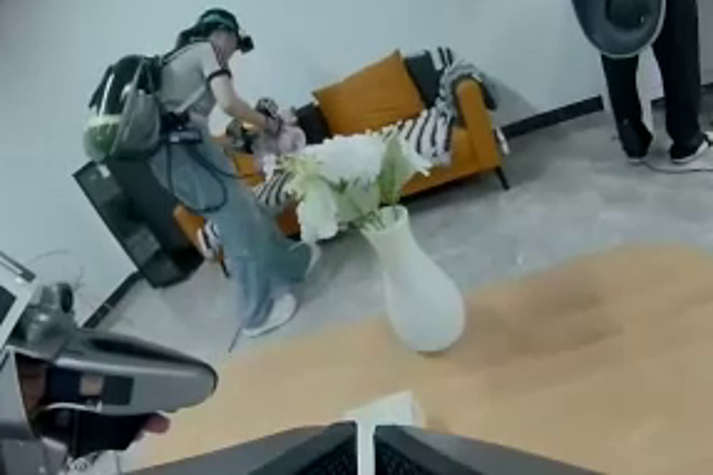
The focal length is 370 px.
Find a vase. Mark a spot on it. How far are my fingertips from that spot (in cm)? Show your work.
Where the fingertips would meet: at (349, 415), depth ≈ 10.7 cm
Vase: at (418, 289), depth ≈ 44.9 cm
Forward = object depth − fingertip depth = 44.9 − 10.7 = 34.2 cm
Right of the fingertips ≈ 6.2 cm
Down from the fingertips ≈ 0.9 cm
Distance = √(forward² + right² + down²) = √(34.2² + 6.2² + 0.9²) = 34.8 cm
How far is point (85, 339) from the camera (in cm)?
21.5
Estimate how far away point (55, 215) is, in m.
2.329
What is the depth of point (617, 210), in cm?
121.5
